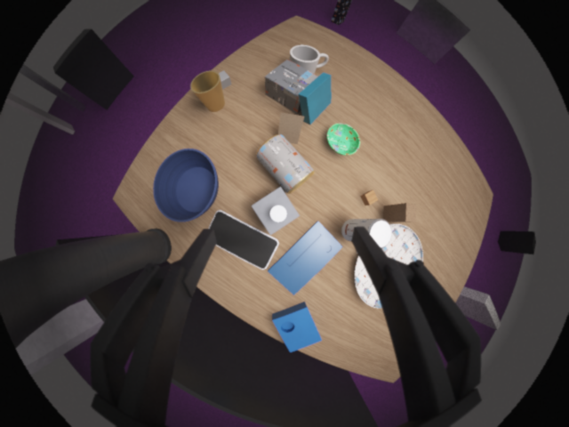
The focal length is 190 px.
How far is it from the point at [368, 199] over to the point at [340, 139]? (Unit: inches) 6.5 inches
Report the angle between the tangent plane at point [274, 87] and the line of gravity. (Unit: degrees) 1 deg
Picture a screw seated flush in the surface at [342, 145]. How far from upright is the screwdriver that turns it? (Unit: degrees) 0 deg
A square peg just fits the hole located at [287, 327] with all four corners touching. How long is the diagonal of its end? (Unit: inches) 1.3 inches
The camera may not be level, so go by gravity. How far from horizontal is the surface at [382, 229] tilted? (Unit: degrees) 0 deg
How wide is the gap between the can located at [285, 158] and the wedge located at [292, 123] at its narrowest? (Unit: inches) 0.5 inches
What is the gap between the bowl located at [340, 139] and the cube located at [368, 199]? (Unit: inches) 3.8 inches
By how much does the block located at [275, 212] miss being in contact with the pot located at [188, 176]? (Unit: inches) 3.0 inches
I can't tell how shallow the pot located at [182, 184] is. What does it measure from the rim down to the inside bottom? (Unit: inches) 2.7 inches
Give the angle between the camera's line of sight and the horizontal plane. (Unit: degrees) 86 deg
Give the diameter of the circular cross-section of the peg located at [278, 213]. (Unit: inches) 1.1 inches
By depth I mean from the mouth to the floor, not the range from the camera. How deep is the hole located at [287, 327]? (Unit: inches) 0.6 inches
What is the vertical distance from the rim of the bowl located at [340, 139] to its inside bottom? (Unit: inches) 1.0 inches
